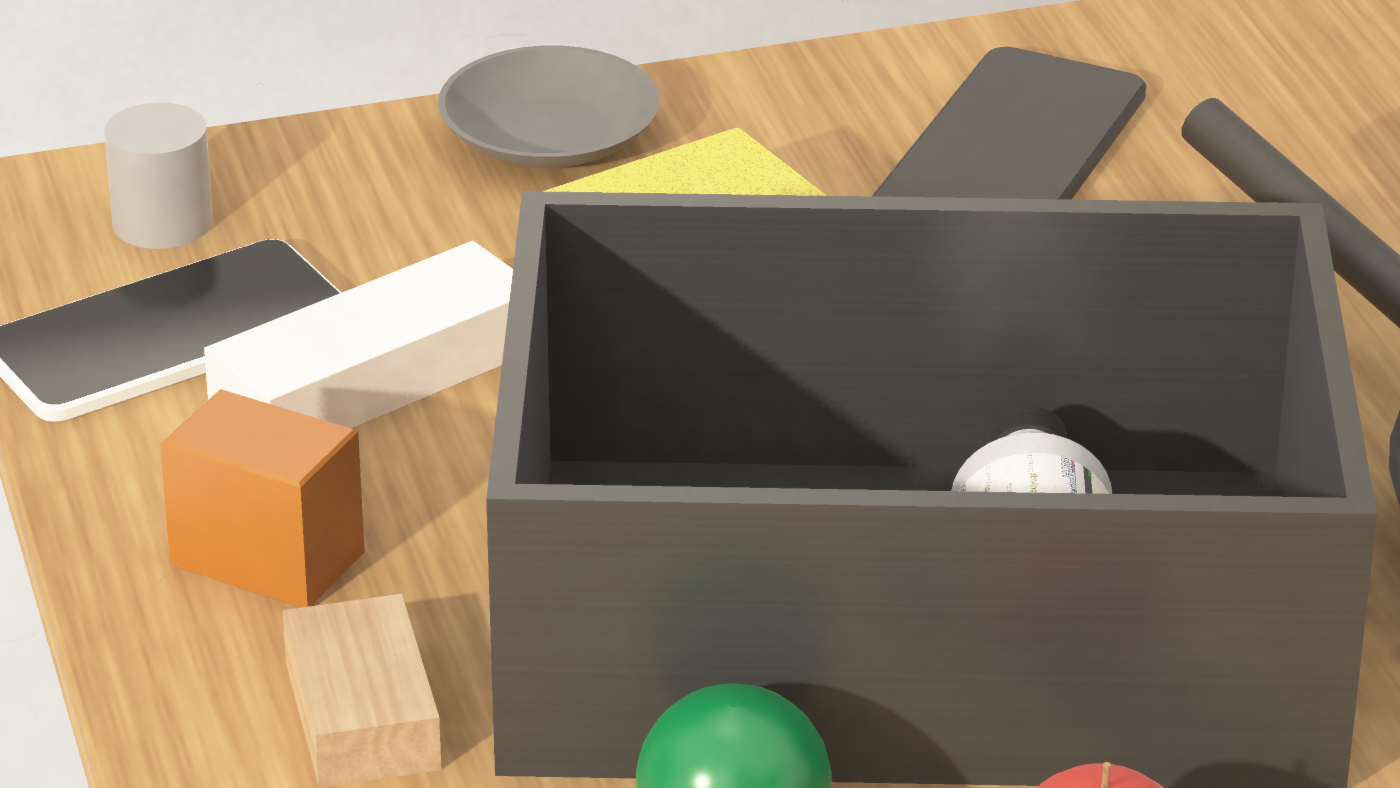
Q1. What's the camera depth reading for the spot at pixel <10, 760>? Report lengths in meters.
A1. 2.28 m.

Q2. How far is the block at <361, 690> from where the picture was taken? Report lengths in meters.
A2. 1.53 m.

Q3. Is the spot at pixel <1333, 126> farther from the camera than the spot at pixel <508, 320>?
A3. Yep.

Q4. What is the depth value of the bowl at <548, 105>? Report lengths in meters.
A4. 1.91 m.

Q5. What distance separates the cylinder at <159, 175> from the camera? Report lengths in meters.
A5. 1.80 m.

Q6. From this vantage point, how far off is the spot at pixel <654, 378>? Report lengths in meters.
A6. 1.67 m.

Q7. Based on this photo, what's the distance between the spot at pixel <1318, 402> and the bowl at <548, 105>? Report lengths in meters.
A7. 0.48 m.

